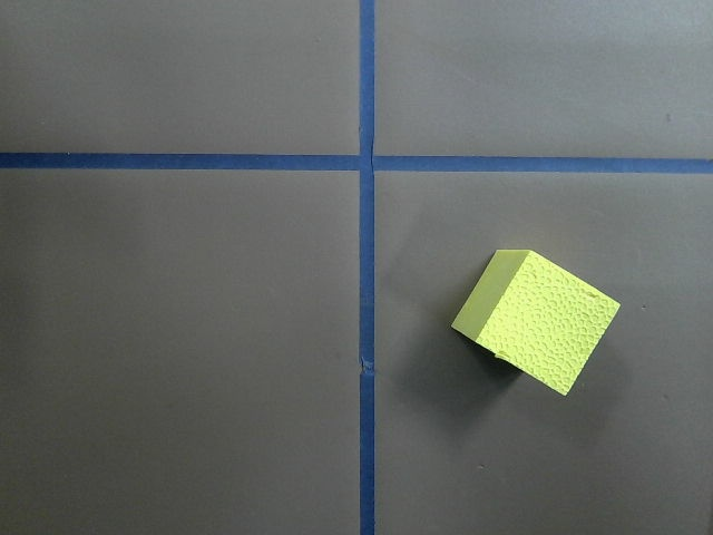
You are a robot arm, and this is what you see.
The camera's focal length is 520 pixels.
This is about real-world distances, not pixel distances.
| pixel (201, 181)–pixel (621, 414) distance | 0.32 m |
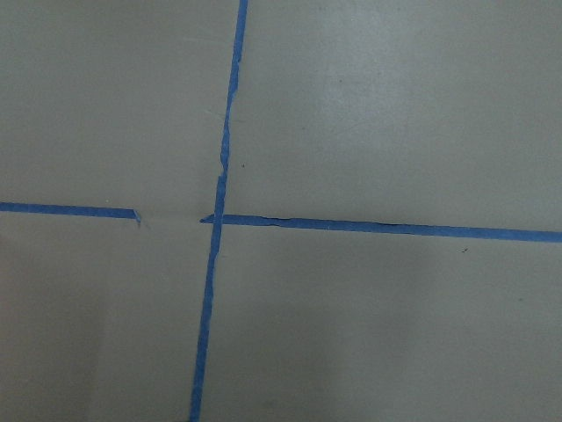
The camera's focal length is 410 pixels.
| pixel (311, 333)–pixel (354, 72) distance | 0.27 m |
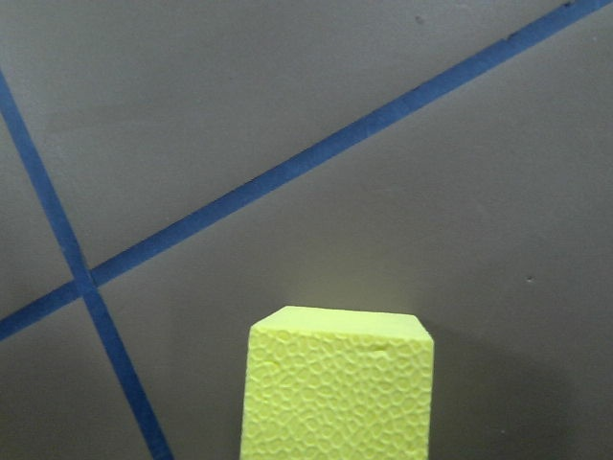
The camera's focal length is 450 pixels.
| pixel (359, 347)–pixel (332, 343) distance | 0.01 m |
